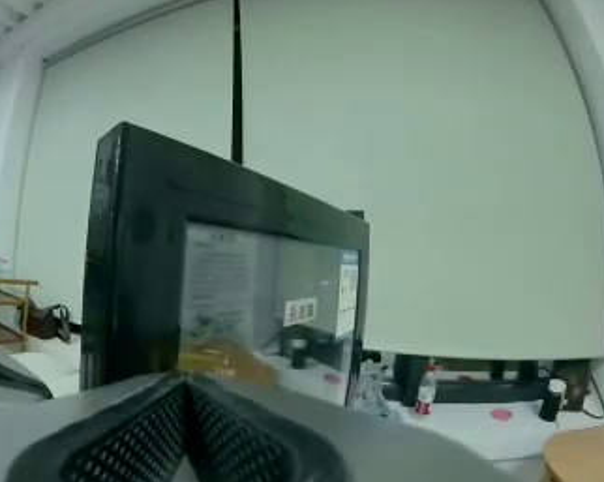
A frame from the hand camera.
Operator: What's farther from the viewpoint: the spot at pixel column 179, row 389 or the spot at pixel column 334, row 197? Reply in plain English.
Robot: That's the spot at pixel column 334, row 197.
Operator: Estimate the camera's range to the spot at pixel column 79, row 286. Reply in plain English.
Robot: It's roughly 1.31 meters from the lens.
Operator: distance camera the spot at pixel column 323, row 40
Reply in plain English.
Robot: The camera is 1.25 meters from the spot at pixel column 323, row 40.
